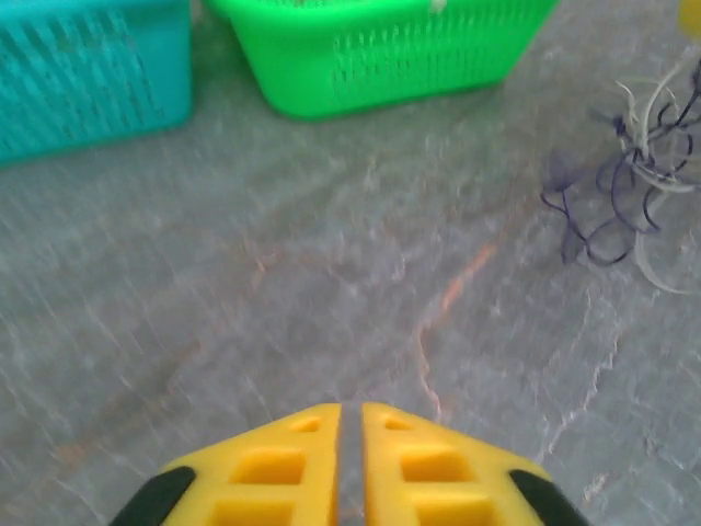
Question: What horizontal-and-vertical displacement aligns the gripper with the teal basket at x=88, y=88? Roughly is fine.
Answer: left by 14 cm / up by 6 cm

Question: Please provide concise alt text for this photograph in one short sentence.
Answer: A yellow gripper points across a grey veined surface towards two baskets and a tangle of dark and pale strands.

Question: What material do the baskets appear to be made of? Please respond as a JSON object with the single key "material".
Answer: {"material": "plastic"}

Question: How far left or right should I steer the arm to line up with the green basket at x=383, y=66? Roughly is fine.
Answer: right by 2 cm

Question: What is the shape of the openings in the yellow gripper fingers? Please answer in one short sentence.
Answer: The larger openings are roughly rectangular with rounded corners.

